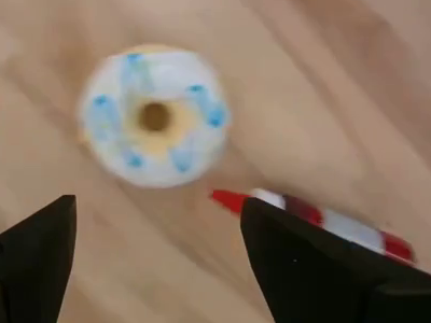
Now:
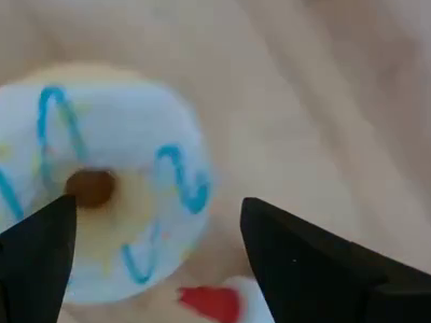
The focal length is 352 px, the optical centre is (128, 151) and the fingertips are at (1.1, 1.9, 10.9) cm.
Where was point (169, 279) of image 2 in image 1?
[204, 178]
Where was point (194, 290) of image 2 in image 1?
[221, 190]
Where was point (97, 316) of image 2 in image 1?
[154, 204]
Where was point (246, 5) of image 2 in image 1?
[252, 6]
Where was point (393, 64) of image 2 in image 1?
[366, 35]
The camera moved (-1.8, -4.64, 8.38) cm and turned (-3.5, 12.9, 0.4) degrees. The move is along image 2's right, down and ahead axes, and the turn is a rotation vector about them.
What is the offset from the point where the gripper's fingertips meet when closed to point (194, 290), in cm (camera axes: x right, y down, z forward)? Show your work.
Same point in image 1: (221, 190)
Lens distortion: small
With the camera's turn undone = (221, 190) rotated by (3.5, -12.9, -0.4) degrees = (140, 167)
Disparity in y = 167 - 290 = -123 px
Pixels from centre = 167 - 151 = 16 px
Depth = (focal length * move down - pixels from centre * move ahead) / disparity = (352 * (-4.64) - 16 * 8.38) / (-123) = (-1633.28 - 134.08) / (-123) = -1767.36 / (-123) = 14.4 cm
Right of the camera = (x - centre x) * depth / focal length = (194 - 128) * 14.4 / 352 = 2.7 cm
Down from the camera = (y - centre y) * depth / focal length = (290 - 151) * 14.4 / 352 = 5.7 cm
Offset = (right, down, depth) - fingertips = (2.7, 5.7, 14.4) - (1.1, 1.9, 10.9) = (1.6, 3.8, 3.5) cm
Between the fingers? no
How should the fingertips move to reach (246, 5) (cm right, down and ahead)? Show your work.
Same point in image 1: (252, 6)
Lens distortion: small
With the camera's turn undone = (252, 6) rotated by (3.5, -12.9, -0.4) degrees = (169, -12)
Disparity in x = 169 - 246 = -77 px
Pixels from centre = 169 - 128 = 41 px
Depth = (focal length * move right - pixels from centre * move ahead) / disparity = (352 * (-1.8) - 41 * 8.38) / (-77) = (-633.6 - 343.58) / (-77) = -977.18 / (-77) = 12.7 cm
Right of the camera = (x - centre x) * depth / focal length = (246 - 128) * 12.7 / 352 = 4.3 cm
Down from the camera = (y - centre y) * depth / focal length = (5 - 151) * 12.7 / 352 = -5.3 cm
Offset = (right, down, depth) - fingertips = (4.3, -5.3, 12.7) - (1.1, 1.9, 10.9) = (3.2, -7.2, 1.8) cm
Between the fingers? no
